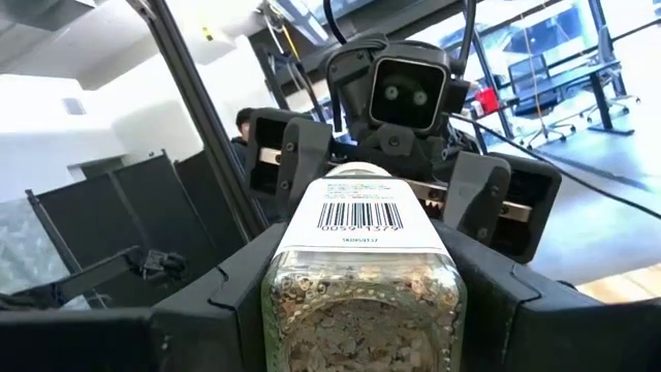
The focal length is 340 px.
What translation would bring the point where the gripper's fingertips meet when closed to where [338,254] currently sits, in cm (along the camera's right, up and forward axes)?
(-0.9, 0.4, -4.0)

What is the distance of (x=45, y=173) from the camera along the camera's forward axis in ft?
11.04

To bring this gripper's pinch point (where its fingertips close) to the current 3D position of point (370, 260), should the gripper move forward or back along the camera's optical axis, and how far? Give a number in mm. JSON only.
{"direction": "back", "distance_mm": 41}

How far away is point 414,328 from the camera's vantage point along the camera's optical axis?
0.07 m

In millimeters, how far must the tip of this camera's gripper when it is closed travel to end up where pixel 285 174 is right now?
105

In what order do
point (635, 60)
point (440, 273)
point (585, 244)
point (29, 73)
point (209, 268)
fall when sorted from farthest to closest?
point (635, 60), point (29, 73), point (209, 268), point (585, 244), point (440, 273)

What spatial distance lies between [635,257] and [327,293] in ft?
8.54

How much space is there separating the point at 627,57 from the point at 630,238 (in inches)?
119.33

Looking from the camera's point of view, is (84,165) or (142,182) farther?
(84,165)

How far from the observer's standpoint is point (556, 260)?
2.19 metres

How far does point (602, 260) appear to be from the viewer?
6.592ft

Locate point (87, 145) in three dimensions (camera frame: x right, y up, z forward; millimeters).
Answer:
(-2751, 435, 3804)

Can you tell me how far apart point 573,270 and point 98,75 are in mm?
5058

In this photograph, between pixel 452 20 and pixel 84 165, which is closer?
pixel 84 165

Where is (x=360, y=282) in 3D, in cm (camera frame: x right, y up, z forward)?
(0.6, -1.9, 6.4)

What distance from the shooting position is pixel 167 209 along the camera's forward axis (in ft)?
9.95

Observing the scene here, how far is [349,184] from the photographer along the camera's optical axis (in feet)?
0.36

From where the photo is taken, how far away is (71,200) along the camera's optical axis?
2.40 meters

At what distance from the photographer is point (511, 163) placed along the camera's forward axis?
0.612 ft

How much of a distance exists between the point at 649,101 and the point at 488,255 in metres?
5.41

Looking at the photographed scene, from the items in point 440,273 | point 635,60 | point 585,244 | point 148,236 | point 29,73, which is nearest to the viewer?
point 440,273

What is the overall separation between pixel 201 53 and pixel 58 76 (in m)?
1.75

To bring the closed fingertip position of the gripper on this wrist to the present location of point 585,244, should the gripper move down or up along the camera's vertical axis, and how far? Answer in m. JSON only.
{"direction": "down", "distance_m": 0.389}

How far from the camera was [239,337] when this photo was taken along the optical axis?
6.1 cm

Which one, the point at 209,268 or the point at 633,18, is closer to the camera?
the point at 209,268

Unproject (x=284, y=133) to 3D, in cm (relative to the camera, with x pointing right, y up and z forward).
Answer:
(-2.6, 2.9, 20.0)

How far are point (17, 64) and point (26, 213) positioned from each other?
2213mm
